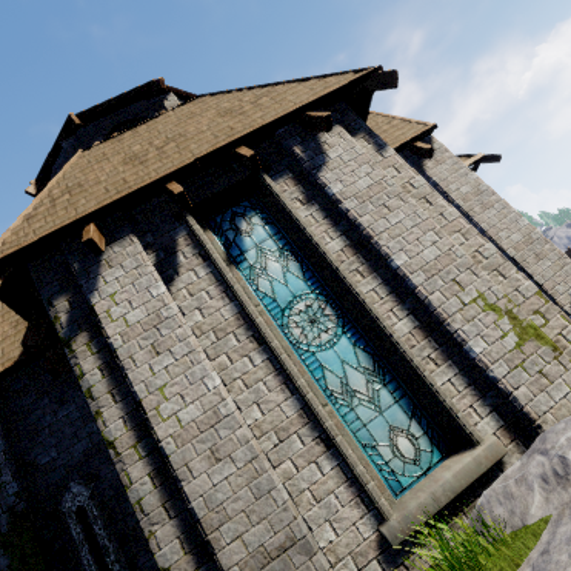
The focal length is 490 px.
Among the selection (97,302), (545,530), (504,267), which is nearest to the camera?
(545,530)

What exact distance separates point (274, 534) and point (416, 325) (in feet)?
10.2

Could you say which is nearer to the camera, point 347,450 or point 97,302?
point 347,450

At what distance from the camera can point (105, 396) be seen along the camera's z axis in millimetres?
6446

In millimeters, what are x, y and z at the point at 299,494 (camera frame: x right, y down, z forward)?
(133, 2358, 6094)

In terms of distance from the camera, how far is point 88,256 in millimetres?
7003

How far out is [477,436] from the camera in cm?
628

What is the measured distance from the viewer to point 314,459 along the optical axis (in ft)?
20.5

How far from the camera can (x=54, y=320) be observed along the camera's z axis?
6855 millimetres

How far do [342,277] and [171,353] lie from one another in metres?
2.56

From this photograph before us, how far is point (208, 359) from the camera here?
273 inches

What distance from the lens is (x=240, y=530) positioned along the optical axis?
574cm

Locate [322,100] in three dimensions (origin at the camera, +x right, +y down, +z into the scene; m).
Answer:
(0.61, -3.12, 7.97)

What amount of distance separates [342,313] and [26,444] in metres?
6.25

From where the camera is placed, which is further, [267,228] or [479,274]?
[267,228]

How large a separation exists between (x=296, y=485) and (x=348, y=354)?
1759mm

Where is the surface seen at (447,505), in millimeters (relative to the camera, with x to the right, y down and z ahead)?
(1805, 2435, 6101)

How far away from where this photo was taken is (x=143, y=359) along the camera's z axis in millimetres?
6439

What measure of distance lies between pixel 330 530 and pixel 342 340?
223 centimetres

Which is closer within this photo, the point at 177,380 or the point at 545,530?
the point at 545,530

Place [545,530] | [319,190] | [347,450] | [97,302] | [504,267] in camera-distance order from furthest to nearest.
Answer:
1. [319,190]
2. [504,267]
3. [97,302]
4. [347,450]
5. [545,530]

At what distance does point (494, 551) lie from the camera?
194 inches

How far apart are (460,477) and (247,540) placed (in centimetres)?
250
